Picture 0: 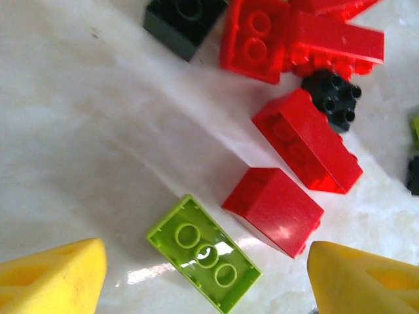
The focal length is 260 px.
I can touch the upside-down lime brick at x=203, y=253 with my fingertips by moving 0.2 centimetres to the left, 3.7 centimetres down and 3.5 centimetres forward.
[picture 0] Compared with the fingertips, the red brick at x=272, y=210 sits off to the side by 3.3 centimetres to the right.
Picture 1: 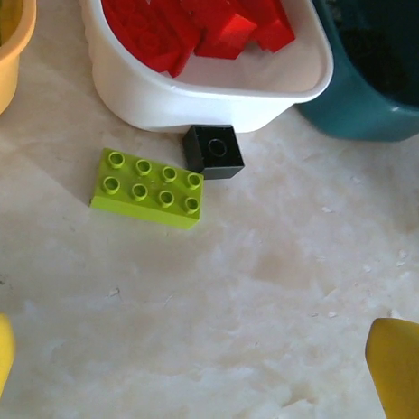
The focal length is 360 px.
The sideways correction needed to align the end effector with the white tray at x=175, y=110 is 0.9 centimetres to the left.
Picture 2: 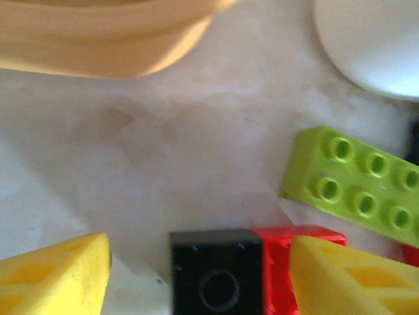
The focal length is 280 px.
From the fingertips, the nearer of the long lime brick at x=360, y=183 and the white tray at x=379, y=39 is the long lime brick.
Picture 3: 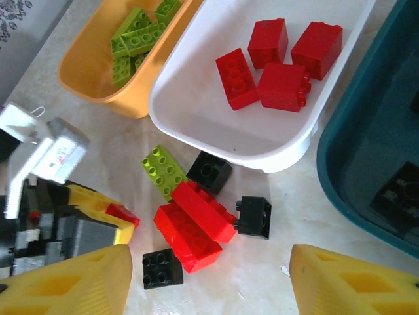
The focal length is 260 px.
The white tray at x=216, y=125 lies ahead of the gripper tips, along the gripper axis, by 20.6 centimetres.
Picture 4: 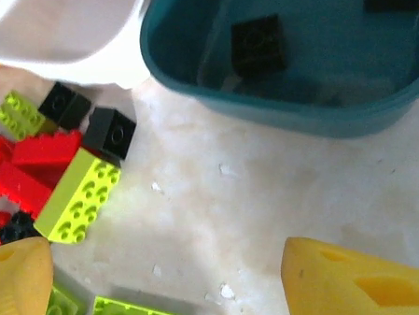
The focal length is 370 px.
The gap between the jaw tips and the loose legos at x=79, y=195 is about 17.1 centimetres.
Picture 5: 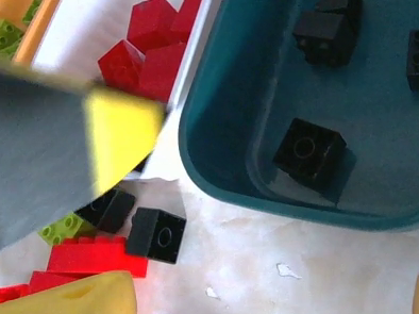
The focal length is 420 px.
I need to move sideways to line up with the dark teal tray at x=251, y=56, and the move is 1.4 centimetres to the left.
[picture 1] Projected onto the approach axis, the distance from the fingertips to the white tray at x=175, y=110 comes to 14.0 centimetres.
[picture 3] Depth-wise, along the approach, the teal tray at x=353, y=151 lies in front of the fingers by 12.9 centimetres.
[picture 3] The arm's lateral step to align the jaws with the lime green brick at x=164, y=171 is 4.7 centimetres to the left.
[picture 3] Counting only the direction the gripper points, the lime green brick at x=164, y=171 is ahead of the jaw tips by 17.3 centimetres.
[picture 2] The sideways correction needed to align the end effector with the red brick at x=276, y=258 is 2.8 centimetres to the right.
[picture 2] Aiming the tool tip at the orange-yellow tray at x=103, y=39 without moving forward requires 1.8 centimetres to the left and 6.7 centimetres up.
